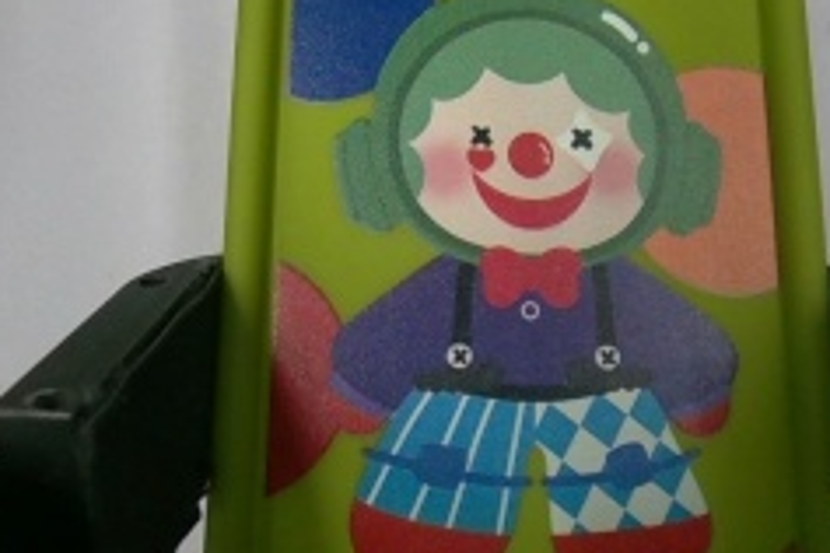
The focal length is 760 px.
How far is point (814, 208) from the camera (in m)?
0.085
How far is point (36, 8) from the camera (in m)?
0.187
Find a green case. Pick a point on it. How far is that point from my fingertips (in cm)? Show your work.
Where the fingertips would meet: at (504, 289), depth: about 11.2 cm
Green case: at (530, 481), depth: about 8.1 cm
Ahead = object depth - fingertip depth = 8.1 - 11.2 = -3.1 cm
Right of the fingertips: about 0.0 cm
Down from the fingertips: about 1.9 cm
Distance = sqrt(ahead^2 + right^2 + down^2) = sqrt((-3.1)^2 + 0.0^2 + 1.9^2) = 3.6 cm
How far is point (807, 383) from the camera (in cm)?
8.2
